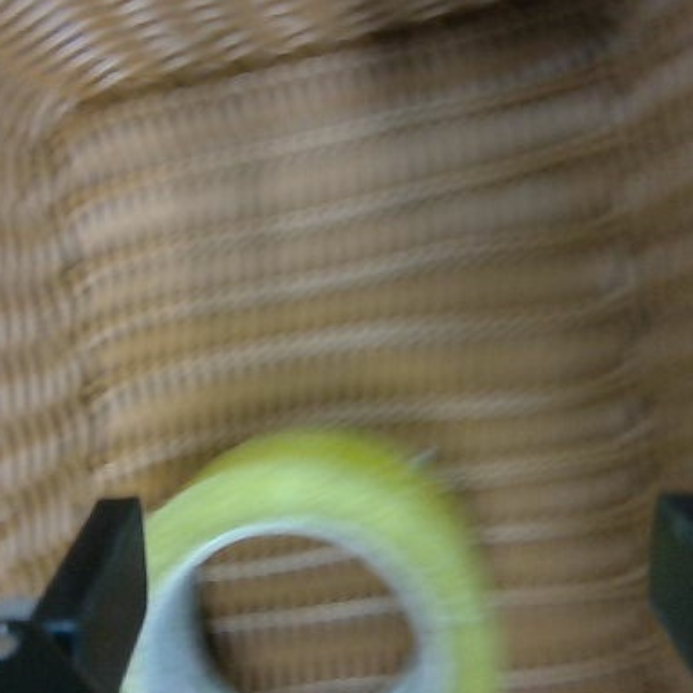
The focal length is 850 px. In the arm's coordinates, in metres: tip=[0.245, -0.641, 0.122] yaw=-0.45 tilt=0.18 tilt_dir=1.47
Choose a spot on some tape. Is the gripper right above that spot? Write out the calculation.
Tape: pixel (343, 488)
Where the gripper would land: (402, 425)
Gap right in the image ≈ -0.015 m
Gap up in the image ≈ -0.010 m
Image right, in the arm's axes = (cos(yaw), sin(yaw)) = (cos(-0.45), sin(-0.45)) = (0.900, -0.435)
Image up, in the arm's axes = (-sin(yaw), cos(yaw)) = (0.435, 0.900)
Move = gap right × image right + gap up × image up = -0.015 × (0.900, -0.435) + (-0.010) × (0.435, 0.900) = (-0.018, -0.002) m
Target = tip + move = (0.245, -0.641) + (-0.018, -0.002) = (0.227, -0.643) m
Length of the move = √((-0.018)² + (-0.002)²) = 0.018 m
Lined up (within 0.02 m)? 0.018 < 0.02, so yes
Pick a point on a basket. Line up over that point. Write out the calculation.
Basket: pixel (455, 170)
Where the gripper would land: (402, 425)
Gap right in the image ≈ 0.017 m
Gap up in the image ≈ 0.078 m
Image right, in the arm's axes = (cos(yaw), sin(yaw)) = (cos(-0.45), sin(-0.45)) = (0.900, -0.435)
Image up, in the arm's axes = (-sin(yaw), cos(yaw)) = (0.435, 0.900)
Move = gap right × image right + gap up × image up = 0.017 × (0.900, -0.435) + 0.078 × (0.435, 0.900) = (0.049, 0.063) m
Target = tip + move = (0.245, -0.641) + (0.049, 0.063) = (0.294, -0.578) m
Length of the move = √(0.049² + 0.063²) = 0.080 m
Already lined up (within 0.02 m)? 0.080 ≥ 0.02, so no
